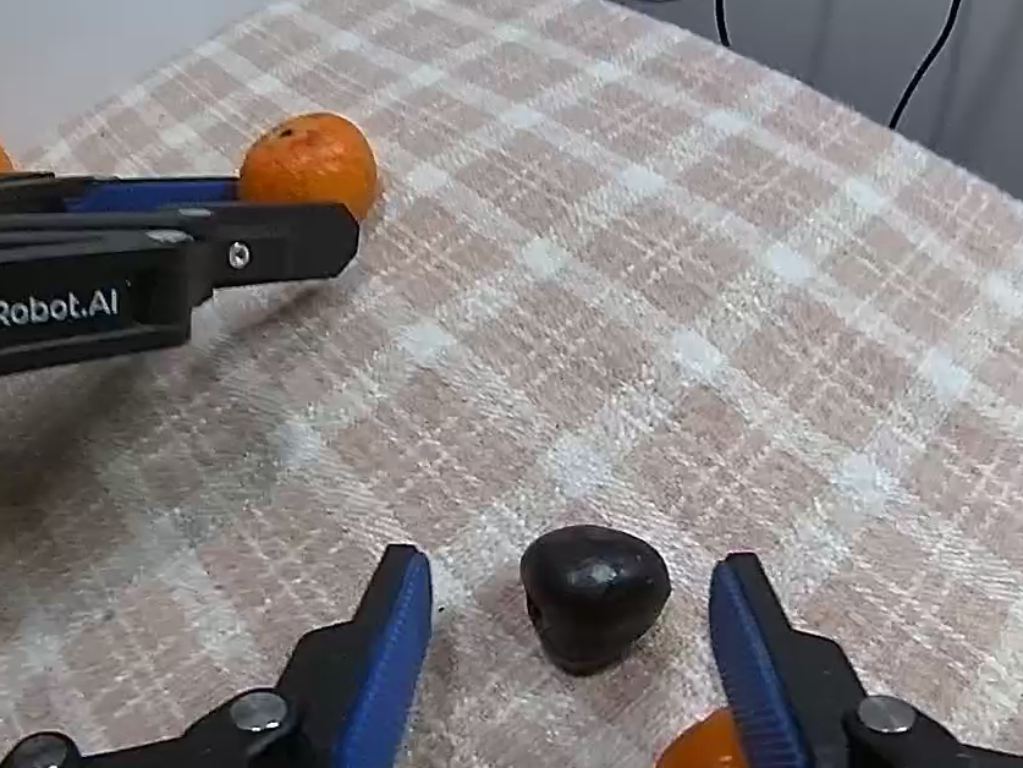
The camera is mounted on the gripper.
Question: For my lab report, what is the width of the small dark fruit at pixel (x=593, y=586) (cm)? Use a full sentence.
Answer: The small dark fruit at pixel (x=593, y=586) measures 2.5 cm across.

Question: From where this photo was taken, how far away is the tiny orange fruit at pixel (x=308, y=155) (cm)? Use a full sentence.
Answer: From the viewpoint of this photo, the tiny orange fruit at pixel (x=308, y=155) is 18.1 cm away.

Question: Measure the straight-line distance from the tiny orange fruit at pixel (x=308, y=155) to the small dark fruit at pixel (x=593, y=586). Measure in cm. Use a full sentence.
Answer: A straight line from the tiny orange fruit at pixel (x=308, y=155) to the small dark fruit at pixel (x=593, y=586) would be 13.0 cm long.

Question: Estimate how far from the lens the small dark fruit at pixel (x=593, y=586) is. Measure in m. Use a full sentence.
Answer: The camera is separated from the small dark fruit at pixel (x=593, y=586) by 0.121 m.

